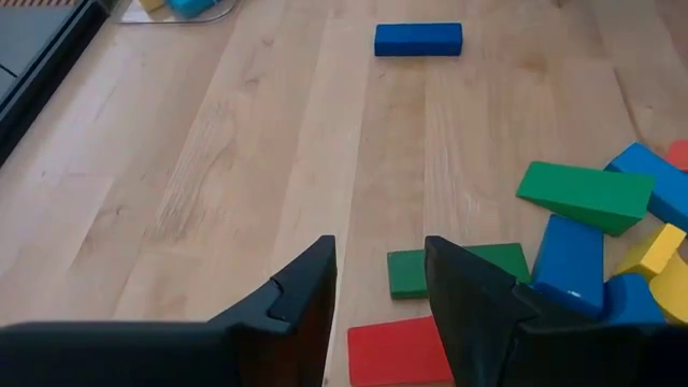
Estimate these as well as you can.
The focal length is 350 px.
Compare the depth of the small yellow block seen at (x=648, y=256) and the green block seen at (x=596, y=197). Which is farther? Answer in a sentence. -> Seen from the camera, of the small yellow block seen at (x=648, y=256) and the green block seen at (x=596, y=197) the further one is the green block.
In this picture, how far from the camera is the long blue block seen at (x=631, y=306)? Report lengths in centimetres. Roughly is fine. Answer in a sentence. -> The depth of the long blue block seen at (x=631, y=306) is 16 cm.
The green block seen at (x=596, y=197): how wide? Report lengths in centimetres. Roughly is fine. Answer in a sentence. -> The breadth of the green block seen at (x=596, y=197) is about 3 cm.
